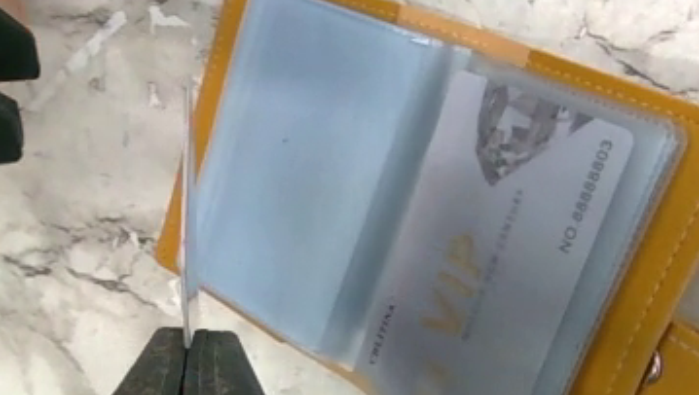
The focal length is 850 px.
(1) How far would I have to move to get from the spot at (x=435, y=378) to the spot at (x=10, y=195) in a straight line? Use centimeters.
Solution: 20.1
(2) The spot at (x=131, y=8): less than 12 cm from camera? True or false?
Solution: False.
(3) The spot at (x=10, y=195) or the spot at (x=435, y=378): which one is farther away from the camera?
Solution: spot at (x=10, y=195)
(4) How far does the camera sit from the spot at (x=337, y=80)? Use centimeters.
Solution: 23.2
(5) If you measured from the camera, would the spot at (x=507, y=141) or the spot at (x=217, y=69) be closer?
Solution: spot at (x=507, y=141)
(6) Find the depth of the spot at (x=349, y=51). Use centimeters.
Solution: 23.0
